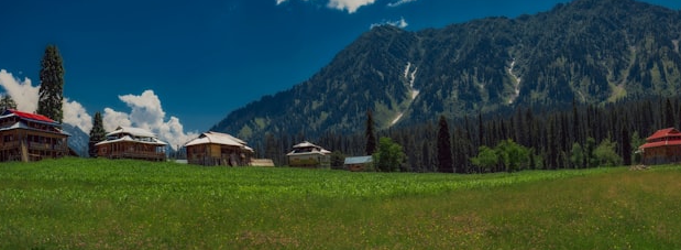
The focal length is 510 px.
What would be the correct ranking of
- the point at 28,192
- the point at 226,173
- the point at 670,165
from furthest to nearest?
the point at 670,165
the point at 226,173
the point at 28,192

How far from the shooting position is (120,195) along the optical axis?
30419mm

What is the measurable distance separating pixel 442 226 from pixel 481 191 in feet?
48.5

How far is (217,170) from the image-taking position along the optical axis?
217 feet

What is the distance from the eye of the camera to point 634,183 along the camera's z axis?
113 ft

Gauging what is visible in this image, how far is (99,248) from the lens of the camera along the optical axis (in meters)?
18.0

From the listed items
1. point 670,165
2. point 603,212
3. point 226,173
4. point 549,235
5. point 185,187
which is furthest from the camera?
point 670,165

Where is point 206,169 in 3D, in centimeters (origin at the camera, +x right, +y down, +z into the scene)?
(-1701, 558, 6692)

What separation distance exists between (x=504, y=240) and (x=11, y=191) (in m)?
27.0

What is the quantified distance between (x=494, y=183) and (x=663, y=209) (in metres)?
24.2

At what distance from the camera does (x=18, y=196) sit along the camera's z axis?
90.0 feet

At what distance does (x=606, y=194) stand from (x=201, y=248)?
888 inches

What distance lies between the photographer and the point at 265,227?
2174 centimetres

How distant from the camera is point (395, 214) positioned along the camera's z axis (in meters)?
24.9

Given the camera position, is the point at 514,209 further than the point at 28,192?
No

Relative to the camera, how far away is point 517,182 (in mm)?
48551

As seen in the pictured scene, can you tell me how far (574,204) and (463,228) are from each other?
304 inches

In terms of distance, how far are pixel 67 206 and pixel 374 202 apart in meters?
15.3

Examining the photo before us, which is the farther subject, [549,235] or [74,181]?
[74,181]

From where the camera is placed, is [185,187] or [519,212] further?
[185,187]

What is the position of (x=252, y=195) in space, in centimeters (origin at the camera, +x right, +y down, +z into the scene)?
(-528, 426, 3172)

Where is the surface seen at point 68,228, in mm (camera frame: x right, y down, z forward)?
(-10192, 3880, 20069)

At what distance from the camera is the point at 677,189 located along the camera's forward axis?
97.0 feet
